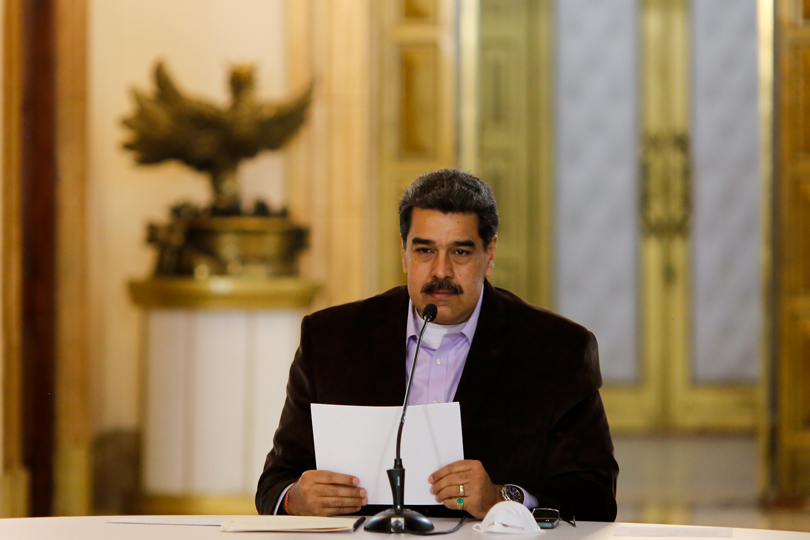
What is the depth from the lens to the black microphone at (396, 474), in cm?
613.1
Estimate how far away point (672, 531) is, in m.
6.179
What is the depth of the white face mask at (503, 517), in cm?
613.2
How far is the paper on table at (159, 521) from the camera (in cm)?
621.6
